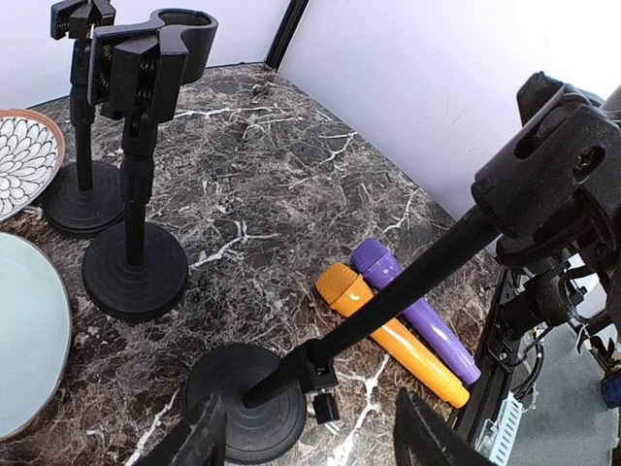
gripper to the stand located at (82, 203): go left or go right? Left
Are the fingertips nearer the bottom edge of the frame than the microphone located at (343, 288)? Yes
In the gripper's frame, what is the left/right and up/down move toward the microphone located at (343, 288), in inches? 1.5 in right; 4.0 in down
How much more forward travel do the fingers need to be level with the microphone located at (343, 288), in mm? 226 mm
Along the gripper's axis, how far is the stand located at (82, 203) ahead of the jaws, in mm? 223 mm
